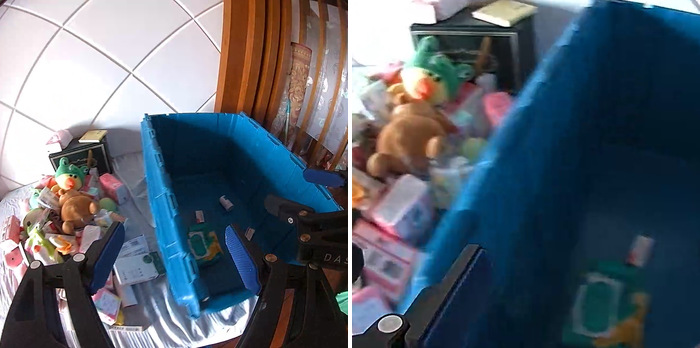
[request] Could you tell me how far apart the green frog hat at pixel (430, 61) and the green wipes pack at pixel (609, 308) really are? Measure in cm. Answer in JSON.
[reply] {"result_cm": 53.1}
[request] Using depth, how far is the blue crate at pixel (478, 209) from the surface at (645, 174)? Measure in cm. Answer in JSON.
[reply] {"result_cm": 43.5}
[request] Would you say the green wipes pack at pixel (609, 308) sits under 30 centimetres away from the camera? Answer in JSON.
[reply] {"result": false}
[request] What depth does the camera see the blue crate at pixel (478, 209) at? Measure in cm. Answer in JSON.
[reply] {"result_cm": 25.9}
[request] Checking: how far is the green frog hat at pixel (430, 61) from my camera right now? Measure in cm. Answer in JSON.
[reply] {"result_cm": 65.3}
